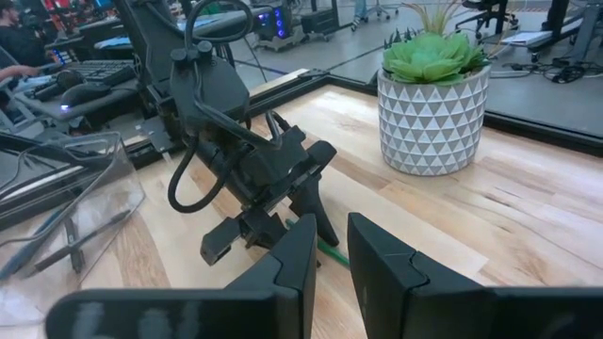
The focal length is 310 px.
How far are the fingers' ends from the white patterned pot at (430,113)? In inches, please.
11.5 inches
